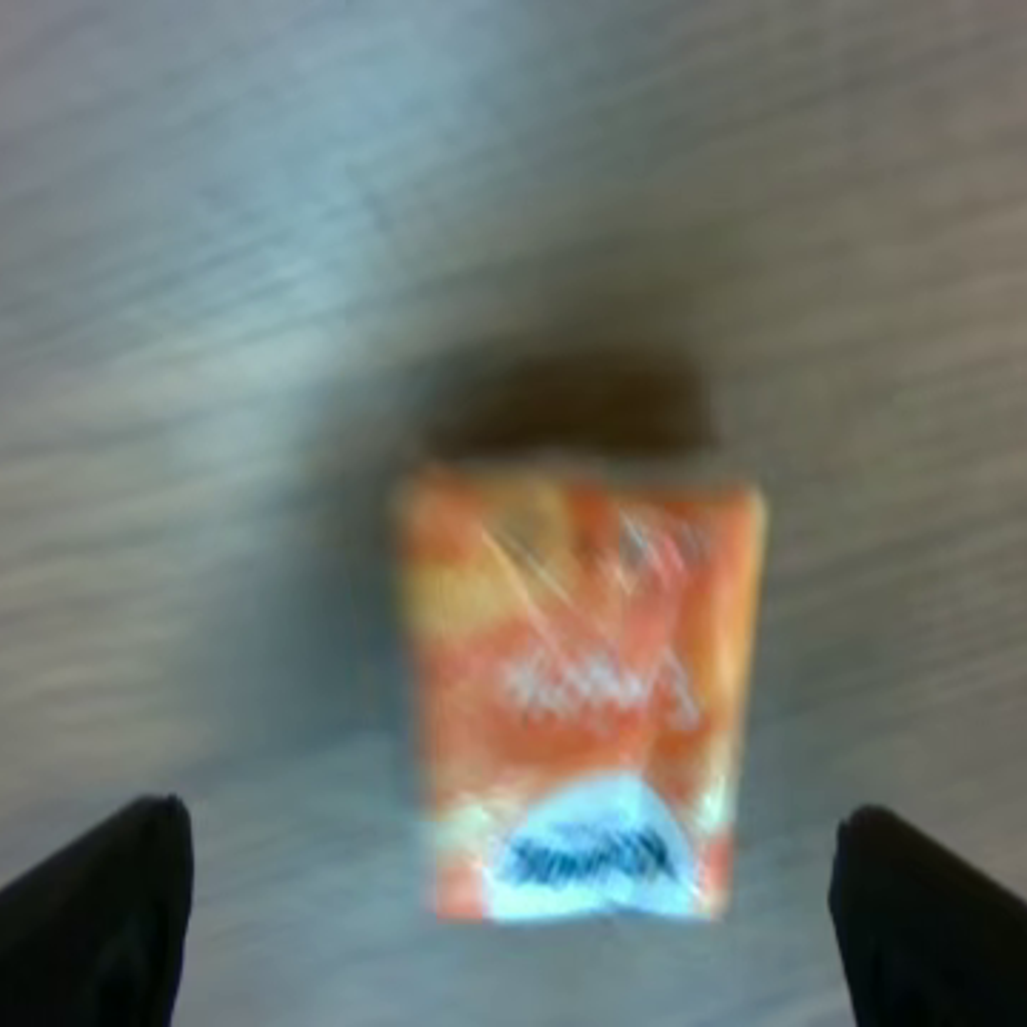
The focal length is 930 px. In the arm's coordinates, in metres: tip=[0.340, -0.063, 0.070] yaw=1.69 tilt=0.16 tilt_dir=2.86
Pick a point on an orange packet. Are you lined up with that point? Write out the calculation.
Orange packet: pixel (580, 580)
Going straight down, the gripper lands at: (501, 670)
Error right in the image ≈ 0.012 m
Error up in the image ≈ 0.014 m
Image right, in the arm's axes = (cos(yaw), sin(yaw)) = (cos(1.69), sin(1.69)) = (-0.119, 0.993)
Image up, in the arm's axes = (-sin(yaw), cos(yaw)) = (-0.993, -0.119)
Move = error right × image right + error up × image up = 0.012 × (-0.119, 0.993) + 0.014 × (-0.993, -0.119) = (-0.015, 0.010) m
Target = tip + move = (0.340, -0.063) + (-0.015, 0.010) = (0.325, -0.053) m
Length of the move = √((-0.015)² + 0.010²) = 0.018 m
Lined up (within 0.02 m)? 0.018 < 0.02, so yes
